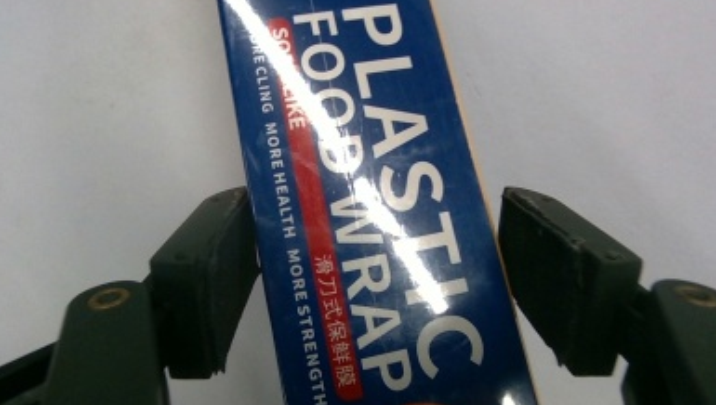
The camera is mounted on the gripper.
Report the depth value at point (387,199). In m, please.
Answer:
0.087 m.
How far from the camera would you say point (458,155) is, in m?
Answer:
0.090 m.
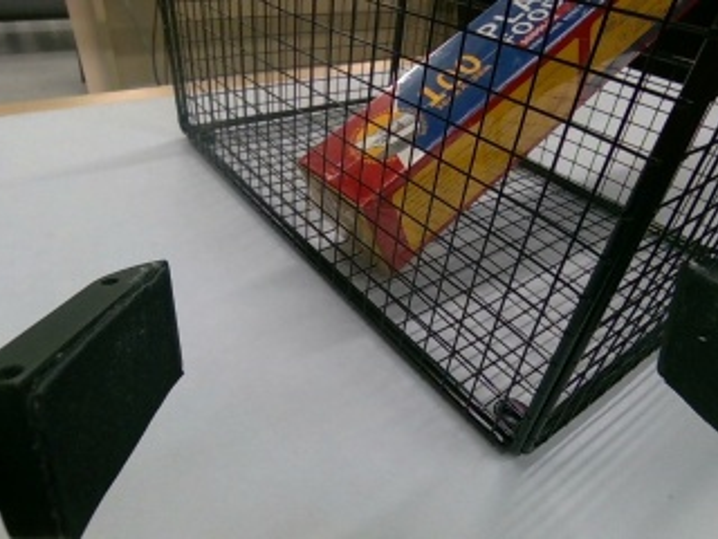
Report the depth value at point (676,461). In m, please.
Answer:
0.173 m.
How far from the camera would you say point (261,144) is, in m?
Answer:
0.353 m.
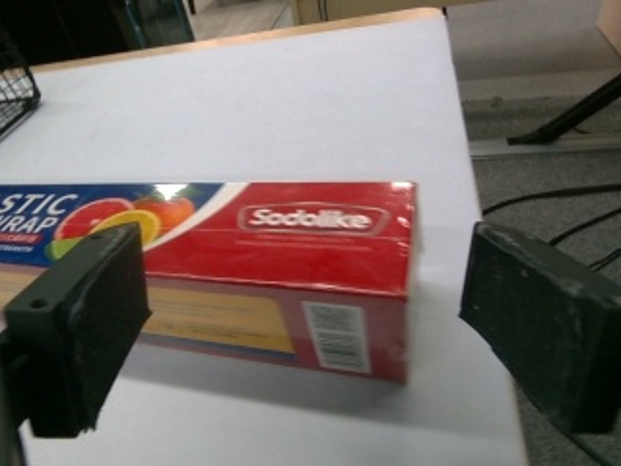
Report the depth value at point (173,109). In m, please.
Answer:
0.366 m.
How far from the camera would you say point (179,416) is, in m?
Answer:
0.166 m.
